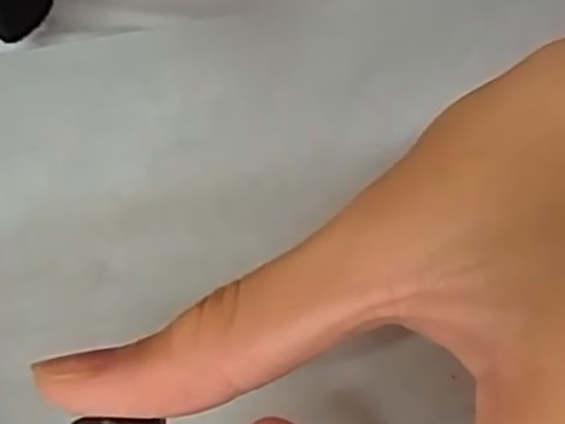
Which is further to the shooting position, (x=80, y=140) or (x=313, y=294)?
(x=80, y=140)

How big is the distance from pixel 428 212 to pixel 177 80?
100 mm

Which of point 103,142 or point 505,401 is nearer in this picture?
point 505,401

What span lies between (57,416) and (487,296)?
4.29 inches

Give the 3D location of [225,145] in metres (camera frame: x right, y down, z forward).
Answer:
(-0.011, -0.015, 0.184)

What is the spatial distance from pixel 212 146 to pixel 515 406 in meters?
0.12

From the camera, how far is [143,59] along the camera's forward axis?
0.20 metres

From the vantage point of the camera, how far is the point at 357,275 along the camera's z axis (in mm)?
110

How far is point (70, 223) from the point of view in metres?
0.18

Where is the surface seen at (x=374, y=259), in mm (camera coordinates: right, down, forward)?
(14, 7, 110)

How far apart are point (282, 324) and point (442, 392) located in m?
0.05

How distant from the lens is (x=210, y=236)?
0.579ft

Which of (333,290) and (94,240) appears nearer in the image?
(333,290)

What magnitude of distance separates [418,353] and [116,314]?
66mm

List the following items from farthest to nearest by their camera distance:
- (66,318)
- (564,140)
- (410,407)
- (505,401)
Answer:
(66,318) > (410,407) > (564,140) > (505,401)

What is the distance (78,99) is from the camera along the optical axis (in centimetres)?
19.4

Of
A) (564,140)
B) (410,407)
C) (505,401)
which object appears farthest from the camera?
(410,407)

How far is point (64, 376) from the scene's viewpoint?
4.68 inches

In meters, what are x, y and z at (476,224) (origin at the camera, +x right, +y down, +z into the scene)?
(0.027, 0.002, 0.101)

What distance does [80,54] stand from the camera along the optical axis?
0.20m

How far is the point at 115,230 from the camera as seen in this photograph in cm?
18.1

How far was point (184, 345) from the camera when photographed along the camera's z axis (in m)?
0.12

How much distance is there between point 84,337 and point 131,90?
0.06 metres
